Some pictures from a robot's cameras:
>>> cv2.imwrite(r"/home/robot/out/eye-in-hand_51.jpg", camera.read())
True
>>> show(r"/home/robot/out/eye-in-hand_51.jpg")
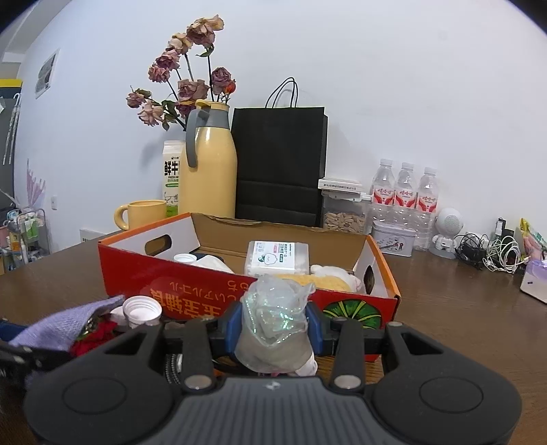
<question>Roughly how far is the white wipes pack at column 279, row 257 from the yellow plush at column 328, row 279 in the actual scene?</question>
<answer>10.5cm.</answer>
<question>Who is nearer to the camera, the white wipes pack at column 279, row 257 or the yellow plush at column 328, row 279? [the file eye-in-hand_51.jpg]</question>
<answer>The yellow plush.</answer>
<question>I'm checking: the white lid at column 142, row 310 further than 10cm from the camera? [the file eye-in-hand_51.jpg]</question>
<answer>Yes.</answer>
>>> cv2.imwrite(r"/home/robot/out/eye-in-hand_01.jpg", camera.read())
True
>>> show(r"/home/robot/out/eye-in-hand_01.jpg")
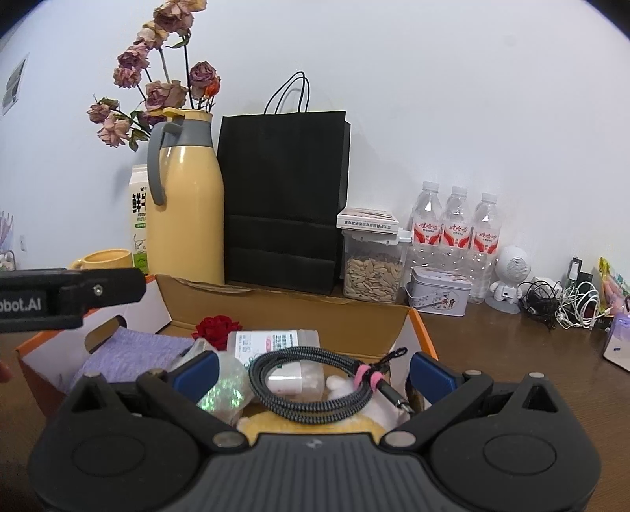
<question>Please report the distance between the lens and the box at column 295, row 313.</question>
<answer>33.0cm.</answer>
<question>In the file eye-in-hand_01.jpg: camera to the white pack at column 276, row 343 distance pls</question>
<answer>25.2cm.</answer>
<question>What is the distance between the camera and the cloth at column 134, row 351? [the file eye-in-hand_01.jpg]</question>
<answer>23.1cm.</answer>
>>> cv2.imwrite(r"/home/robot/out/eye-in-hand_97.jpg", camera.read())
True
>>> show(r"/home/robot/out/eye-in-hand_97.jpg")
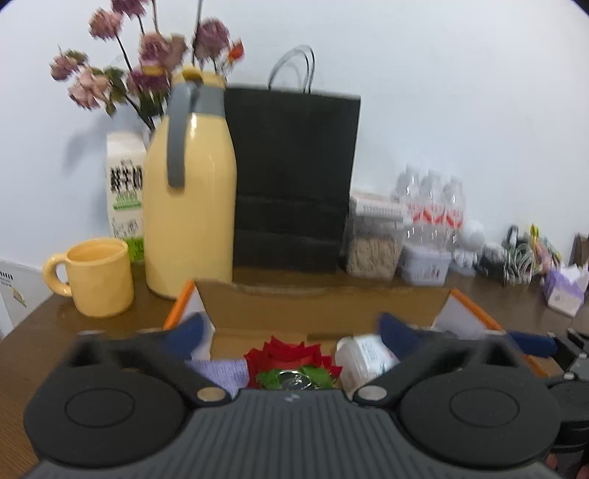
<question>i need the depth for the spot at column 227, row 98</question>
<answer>42.3cm.</answer>
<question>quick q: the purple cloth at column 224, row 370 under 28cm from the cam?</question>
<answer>Yes.</answer>
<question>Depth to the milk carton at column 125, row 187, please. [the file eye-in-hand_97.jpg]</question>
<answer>39.2cm.</answer>
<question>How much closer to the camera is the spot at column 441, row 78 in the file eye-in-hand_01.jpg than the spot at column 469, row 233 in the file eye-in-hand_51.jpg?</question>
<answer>7.0cm.</answer>
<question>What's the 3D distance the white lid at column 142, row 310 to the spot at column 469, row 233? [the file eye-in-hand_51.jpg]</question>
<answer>72.6cm.</answer>
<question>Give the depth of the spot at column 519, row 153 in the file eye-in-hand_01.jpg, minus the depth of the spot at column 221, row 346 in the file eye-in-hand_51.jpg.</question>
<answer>37.8cm.</answer>
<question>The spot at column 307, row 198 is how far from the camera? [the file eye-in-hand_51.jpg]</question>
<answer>60.0cm.</answer>
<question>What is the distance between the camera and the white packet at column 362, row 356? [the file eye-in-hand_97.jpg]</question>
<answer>21.8cm.</answer>
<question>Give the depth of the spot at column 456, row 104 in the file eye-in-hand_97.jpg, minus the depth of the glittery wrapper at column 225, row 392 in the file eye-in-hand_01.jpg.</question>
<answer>33.9cm.</answer>
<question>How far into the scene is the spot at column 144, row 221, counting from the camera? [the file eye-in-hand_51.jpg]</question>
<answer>50.3cm.</answer>
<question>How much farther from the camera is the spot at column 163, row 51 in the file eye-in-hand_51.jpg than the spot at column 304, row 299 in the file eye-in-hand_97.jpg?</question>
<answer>41.0cm.</answer>
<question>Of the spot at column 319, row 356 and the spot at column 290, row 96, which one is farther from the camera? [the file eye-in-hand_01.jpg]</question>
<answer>The spot at column 290, row 96.</answer>
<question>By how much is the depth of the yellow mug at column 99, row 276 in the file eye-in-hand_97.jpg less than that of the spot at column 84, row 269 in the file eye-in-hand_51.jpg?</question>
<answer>6.7cm.</answer>
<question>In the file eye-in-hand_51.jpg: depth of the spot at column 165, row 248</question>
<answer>38.0cm.</answer>
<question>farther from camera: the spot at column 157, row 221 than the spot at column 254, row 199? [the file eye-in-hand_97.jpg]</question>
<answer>No.</answer>
